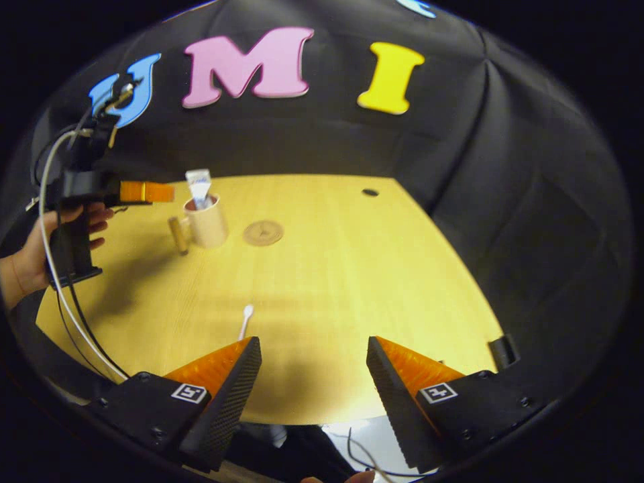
Could you figure out which of the coaster seen at 263,232 and the toothbrush seen at 246,317 is farther away?
[A] the coaster [B] the toothbrush
A
Could you figure out which of the point at 445,251 and the point at 147,168 is farther away?
[A] the point at 445,251 [B] the point at 147,168
B
Could you figure out which of the point at 481,322 and the point at 336,194 is farther away?
[A] the point at 336,194 [B] the point at 481,322
A
Could you figure out which of the point at 273,279 and the point at 210,387 is farther away?
[A] the point at 210,387 [B] the point at 273,279
B
need distance the coaster seen at 263,232 to the toothbrush seen at 246,317
[A] 45.2 cm [B] 11.3 cm [C] 90.2 cm [D] 22.6 cm
D
Estimate the distance between the camera and the point at 411,98.
[A] 47.5 cm [B] 78.6 cm
A
Distance from the point at 481,322 to the point at 210,387?
[A] 26.2 cm [B] 43.8 cm
B
